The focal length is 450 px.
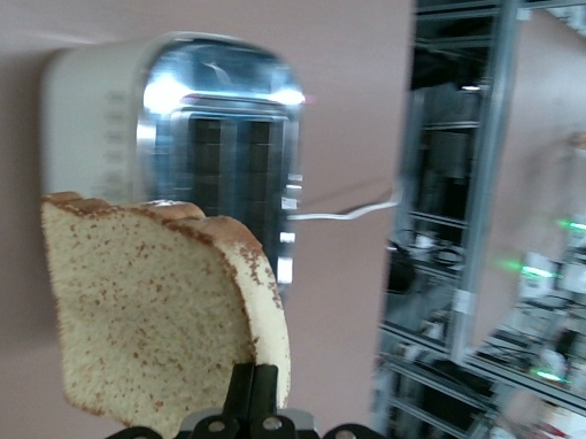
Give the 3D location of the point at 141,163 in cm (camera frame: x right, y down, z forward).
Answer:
(-9.7, -3.6, 28.3)

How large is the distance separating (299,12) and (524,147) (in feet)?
4.090

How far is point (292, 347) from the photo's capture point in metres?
0.748

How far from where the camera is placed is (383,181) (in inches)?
34.02

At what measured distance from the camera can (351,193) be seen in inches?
30.97

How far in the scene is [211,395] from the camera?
164 millimetres

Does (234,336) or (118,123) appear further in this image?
(118,123)

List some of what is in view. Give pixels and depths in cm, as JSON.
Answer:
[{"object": "bread", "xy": [161, 315], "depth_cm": 17.1}]

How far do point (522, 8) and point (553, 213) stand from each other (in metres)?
1.199

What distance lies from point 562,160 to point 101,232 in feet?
7.548

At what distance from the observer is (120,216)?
0.174 meters

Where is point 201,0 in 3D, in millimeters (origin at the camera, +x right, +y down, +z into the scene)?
(-101, -242, 490)

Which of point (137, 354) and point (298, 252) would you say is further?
point (298, 252)

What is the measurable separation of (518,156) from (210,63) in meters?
1.484

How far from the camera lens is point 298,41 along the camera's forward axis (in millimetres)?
617

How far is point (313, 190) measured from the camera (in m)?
0.707

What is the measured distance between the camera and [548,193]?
1.979 metres

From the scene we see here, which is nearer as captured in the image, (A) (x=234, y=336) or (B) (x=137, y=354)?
(A) (x=234, y=336)
